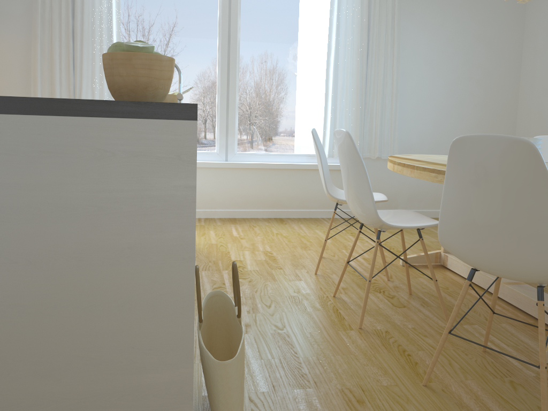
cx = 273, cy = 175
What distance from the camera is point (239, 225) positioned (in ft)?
14.1

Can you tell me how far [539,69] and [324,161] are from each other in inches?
115

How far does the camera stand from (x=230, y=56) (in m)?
4.52

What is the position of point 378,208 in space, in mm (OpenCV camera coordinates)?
(1072, 344, 4880)

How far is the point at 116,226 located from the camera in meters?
1.11

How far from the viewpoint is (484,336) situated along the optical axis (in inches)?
76.4

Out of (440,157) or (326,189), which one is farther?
(440,157)

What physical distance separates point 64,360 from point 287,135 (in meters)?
3.76

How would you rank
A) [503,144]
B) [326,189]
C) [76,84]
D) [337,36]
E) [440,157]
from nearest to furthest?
[503,144]
[326,189]
[440,157]
[76,84]
[337,36]

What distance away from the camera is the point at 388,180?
4867mm

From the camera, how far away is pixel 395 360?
1.86 meters

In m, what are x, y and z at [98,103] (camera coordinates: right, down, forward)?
(-0.40, -0.16, 1.07)

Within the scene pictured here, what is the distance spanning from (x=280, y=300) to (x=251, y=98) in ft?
8.50

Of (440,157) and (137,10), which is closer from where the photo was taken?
(440,157)

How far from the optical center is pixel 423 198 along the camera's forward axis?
4.95 meters

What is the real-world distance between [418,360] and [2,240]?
1544 millimetres

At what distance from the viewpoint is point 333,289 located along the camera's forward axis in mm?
2663

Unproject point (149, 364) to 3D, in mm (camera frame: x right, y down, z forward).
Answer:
(-305, 462, 1157)

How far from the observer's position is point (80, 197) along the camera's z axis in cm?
109

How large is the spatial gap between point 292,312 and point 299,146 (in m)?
2.64

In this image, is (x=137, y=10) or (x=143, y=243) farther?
(x=137, y=10)

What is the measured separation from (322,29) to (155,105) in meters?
3.88

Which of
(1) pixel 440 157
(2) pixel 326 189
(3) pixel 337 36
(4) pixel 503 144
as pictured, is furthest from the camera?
(3) pixel 337 36
